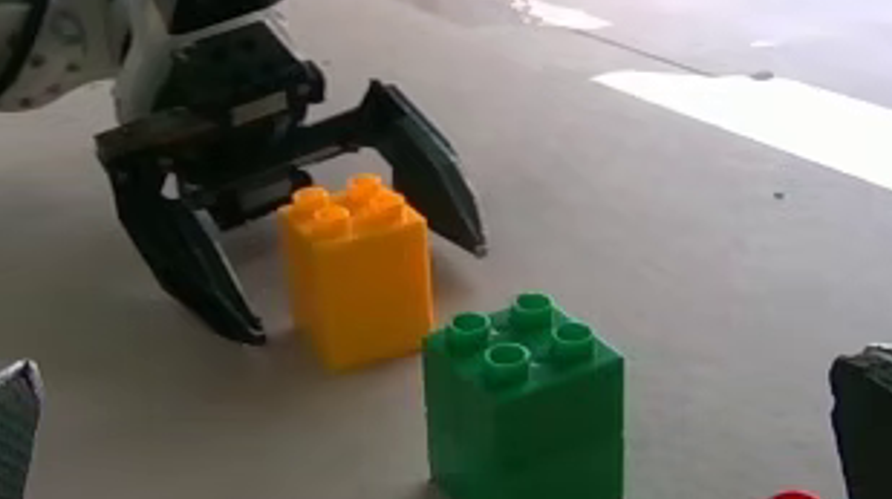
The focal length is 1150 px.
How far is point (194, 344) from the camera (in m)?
0.336
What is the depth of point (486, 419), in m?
0.232
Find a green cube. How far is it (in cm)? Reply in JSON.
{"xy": [521, 382], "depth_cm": 23.1}
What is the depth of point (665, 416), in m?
0.278
